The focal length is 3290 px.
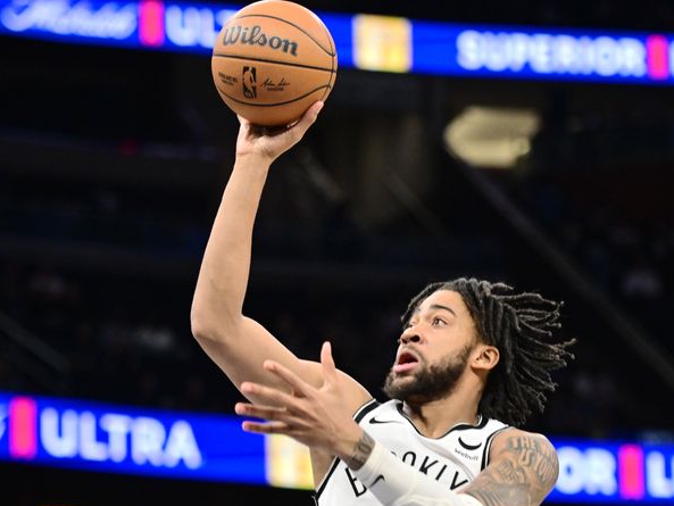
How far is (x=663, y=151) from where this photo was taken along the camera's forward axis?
174 feet

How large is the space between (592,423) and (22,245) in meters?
8.84

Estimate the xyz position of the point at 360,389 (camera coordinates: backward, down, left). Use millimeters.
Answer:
(-10474, 434, -76)

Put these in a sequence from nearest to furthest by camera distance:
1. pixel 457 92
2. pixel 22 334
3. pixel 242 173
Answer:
1. pixel 242 173
2. pixel 22 334
3. pixel 457 92

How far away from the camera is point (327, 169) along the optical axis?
5661cm

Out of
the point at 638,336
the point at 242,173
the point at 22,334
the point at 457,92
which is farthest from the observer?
the point at 457,92

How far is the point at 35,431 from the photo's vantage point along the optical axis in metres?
36.1

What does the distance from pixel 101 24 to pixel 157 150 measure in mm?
3191

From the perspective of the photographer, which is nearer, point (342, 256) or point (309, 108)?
point (309, 108)

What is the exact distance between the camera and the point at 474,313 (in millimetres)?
10731

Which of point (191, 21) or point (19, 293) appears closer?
point (19, 293)

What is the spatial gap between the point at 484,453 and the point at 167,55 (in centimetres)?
4452

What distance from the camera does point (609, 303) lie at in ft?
154

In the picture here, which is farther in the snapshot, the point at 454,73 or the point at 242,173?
the point at 454,73

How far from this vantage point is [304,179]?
53950 mm

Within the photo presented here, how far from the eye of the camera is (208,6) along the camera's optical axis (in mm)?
50318

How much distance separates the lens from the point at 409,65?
52609 millimetres

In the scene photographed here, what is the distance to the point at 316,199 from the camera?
175 feet

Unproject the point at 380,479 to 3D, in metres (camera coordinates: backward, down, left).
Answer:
(-8.53, 0.59, -0.11)

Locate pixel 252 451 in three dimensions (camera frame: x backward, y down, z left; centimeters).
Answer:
(-3805, 230, 97)

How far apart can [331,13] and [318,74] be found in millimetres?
41883

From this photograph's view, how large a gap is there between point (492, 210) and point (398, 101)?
14.2ft

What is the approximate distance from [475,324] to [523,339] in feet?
1.32
